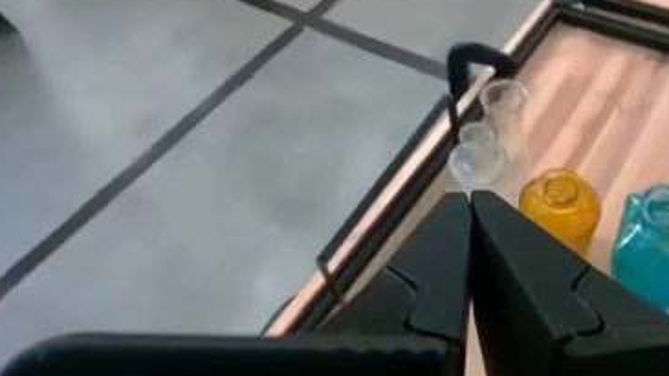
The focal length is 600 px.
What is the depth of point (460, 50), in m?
0.82
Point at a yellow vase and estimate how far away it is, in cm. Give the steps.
Position in the image: (559, 200)
Edge pixels: (532, 180), (595, 227)
Size in pixels = √((595 - 532)² + (227 - 180)²) = 79 px
True size ≈ 6.8 cm
Distance = focal length × true size / size in pixels = 600 × 6.8 / 79 = 51.6 cm
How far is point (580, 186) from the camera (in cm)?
52.5
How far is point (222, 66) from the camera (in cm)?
229.6
